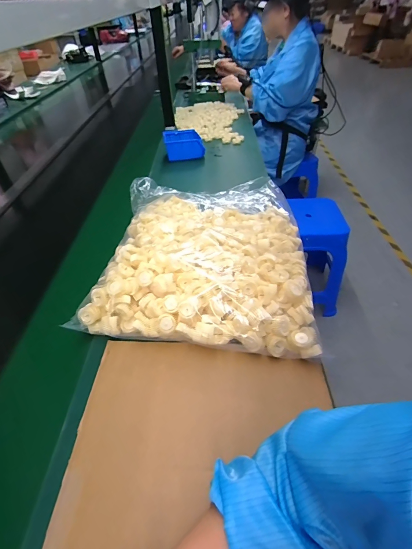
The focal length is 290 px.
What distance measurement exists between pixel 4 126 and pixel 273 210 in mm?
1796

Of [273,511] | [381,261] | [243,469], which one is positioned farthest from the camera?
[381,261]

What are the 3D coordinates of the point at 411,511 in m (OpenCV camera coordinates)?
(0.132, 0.152, 0.188)

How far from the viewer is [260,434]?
0.401 m

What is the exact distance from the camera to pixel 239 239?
0.583 m

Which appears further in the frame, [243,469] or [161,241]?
[161,241]

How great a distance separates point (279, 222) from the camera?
673mm

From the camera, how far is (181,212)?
0.712 meters

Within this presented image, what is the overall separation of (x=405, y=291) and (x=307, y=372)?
1.572 m

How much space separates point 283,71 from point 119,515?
162.2 centimetres

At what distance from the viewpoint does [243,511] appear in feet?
0.903

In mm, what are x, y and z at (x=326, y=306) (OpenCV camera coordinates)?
(581, 153, 1416)

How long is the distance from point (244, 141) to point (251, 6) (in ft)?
2.176

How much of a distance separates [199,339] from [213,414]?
0.109 m

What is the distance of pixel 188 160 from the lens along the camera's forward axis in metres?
1.063

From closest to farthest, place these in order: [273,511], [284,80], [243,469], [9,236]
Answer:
[273,511] < [243,469] < [284,80] < [9,236]

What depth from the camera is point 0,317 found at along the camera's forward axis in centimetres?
152.1

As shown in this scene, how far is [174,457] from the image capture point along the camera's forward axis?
0.375 meters

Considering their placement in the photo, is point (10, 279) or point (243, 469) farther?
point (10, 279)

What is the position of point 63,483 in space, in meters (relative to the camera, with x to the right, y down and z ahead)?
(-0.177, 0.259, 0.363)

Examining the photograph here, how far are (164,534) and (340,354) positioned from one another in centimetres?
123.9

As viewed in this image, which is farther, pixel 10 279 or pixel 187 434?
pixel 10 279

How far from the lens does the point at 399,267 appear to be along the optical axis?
67.74 inches
